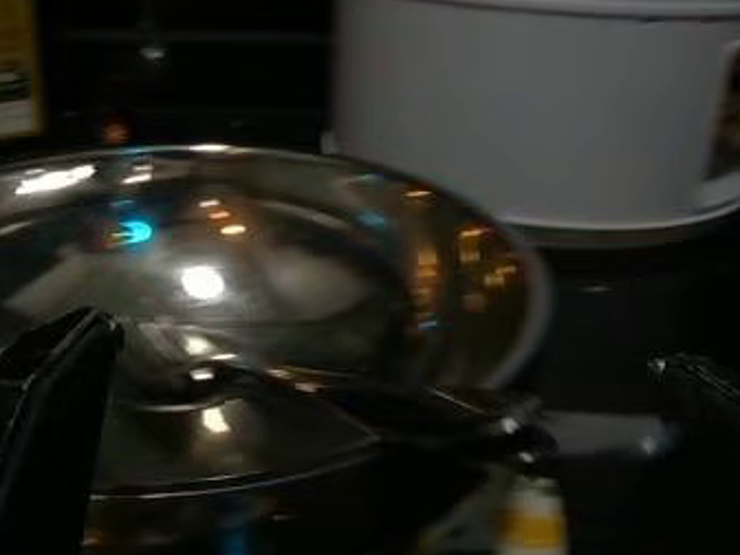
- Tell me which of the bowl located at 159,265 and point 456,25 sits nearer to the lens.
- The bowl located at 159,265.
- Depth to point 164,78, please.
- 58.3 centimeters.
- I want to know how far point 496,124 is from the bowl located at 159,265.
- 20.8 centimeters.
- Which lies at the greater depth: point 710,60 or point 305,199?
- Point 710,60.
